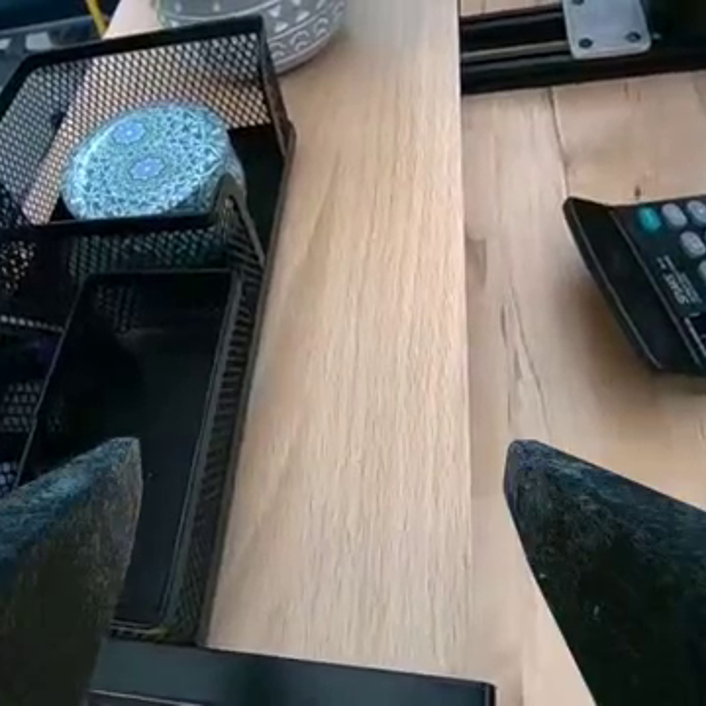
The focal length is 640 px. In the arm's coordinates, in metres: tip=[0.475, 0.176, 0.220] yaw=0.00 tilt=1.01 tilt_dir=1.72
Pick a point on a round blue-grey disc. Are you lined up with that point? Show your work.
Round blue-grey disc: pixel (146, 161)
Spot straight below the gripper: (377, 592)
Offset right in the image ≈ -0.060 m
Offset up in the image ≈ 0.135 m
Image right, in the arm's axes = (cos(yaw), sin(yaw)) = (cos(0.00), sin(0.00)) = (1.000, 0.000)
Image up, in the arm's axes = (-sin(yaw), cos(yaw)) = (0.000, 1.000)
Move = offset right × image right + offset up × image up = -0.060 × (1.000, 0.000) + 0.135 × (0.000, 1.000) = (-0.060, 0.135) m
New position = tip + move = (0.475, 0.176) + (-0.060, 0.135) = (0.415, 0.311) m
Length of the move = √((-0.060)² + 0.135²) = 0.148 m
Lined up (within 0.02 m)? 0.148 ≥ 0.02, so no
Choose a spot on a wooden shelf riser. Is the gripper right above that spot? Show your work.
Wooden shelf riser: pixel (355, 295)
Spot straight below the gripper: (377, 592)
Offset right in the image ≈ 0.003 m
Offset up in the image ≈ 0.099 m
Image right, in the arm's axes = (cos(yaw), sin(yaw)) = (cos(0.00), sin(0.00)) = (1.000, 0.000)
Image up, in the arm's axes = (-sin(yaw), cos(yaw)) = (0.000, 1.000)
Move = offset right × image right + offset up × image up = 0.003 × (1.000, 0.000) + 0.099 × (0.000, 1.000) = (0.003, 0.099) m
New position = tip + move = (0.475, 0.176) + (0.003, 0.099) = (0.478, 0.275) m
Length of the move = √(0.003² + 0.099²) = 0.099 m
Lined up (within 0.02 m)? 0.099 ≥ 0.02, so no
